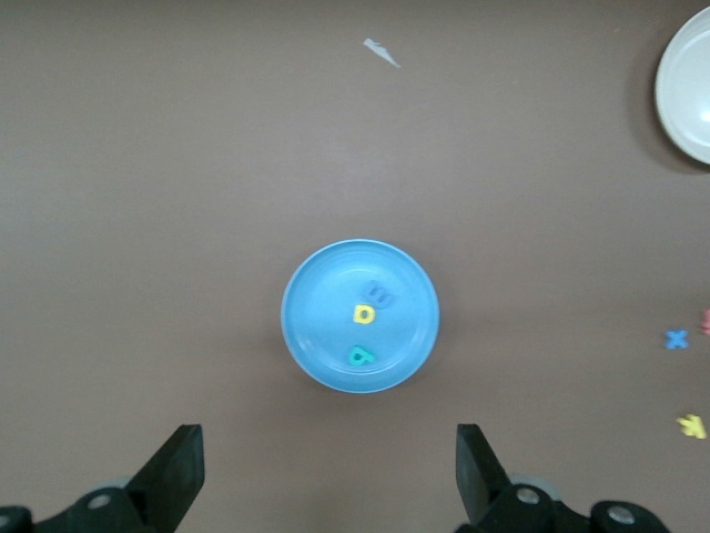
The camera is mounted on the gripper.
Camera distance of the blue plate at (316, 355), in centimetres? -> 56.1 centimetres
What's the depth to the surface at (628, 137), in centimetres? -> 54.4 centimetres
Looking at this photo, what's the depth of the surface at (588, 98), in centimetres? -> 54.0 centimetres
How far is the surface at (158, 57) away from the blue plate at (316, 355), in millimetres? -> 431 millimetres
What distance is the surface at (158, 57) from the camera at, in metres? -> 0.540 metres
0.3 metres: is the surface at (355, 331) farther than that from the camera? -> Yep
